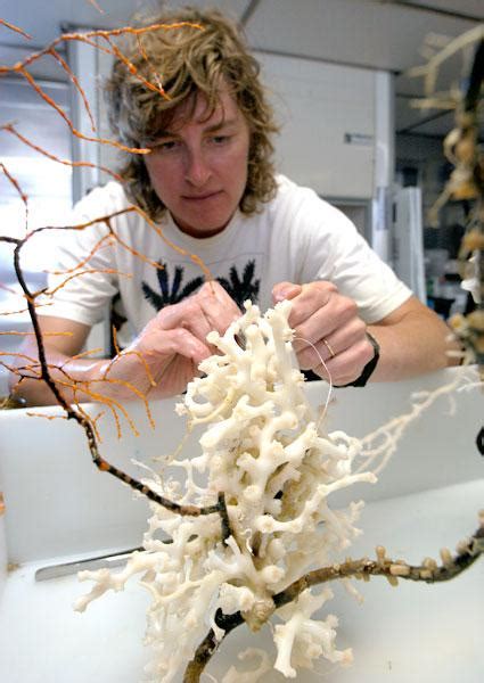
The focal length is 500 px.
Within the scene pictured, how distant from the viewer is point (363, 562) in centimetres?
29

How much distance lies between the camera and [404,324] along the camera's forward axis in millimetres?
701

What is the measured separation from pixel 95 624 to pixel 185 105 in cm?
64

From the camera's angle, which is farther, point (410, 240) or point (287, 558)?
point (410, 240)

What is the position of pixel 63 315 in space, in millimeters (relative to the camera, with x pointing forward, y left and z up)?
(799, 283, 41)

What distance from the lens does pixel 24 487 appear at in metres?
0.46

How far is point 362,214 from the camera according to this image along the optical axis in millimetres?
1974

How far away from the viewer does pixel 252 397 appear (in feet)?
1.03

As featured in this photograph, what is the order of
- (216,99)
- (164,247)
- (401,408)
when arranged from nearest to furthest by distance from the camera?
(401,408)
(216,99)
(164,247)

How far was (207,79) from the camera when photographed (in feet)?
2.31

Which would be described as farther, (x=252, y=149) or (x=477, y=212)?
(x=252, y=149)

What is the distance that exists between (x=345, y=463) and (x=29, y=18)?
1631 millimetres

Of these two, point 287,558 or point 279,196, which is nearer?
point 287,558

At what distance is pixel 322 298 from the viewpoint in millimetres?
471

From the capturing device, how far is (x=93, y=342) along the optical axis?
1524mm

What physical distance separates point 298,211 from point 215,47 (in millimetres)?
296

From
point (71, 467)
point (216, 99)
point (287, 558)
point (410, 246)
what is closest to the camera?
point (287, 558)

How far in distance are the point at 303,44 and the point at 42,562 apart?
1760mm

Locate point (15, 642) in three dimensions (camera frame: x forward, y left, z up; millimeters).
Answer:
(362, 163, -216)

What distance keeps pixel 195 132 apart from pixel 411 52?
138cm

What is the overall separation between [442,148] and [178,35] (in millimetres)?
675

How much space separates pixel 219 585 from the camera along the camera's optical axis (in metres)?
0.31

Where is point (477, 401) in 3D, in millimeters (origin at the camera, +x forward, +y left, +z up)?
(591, -276, -70)
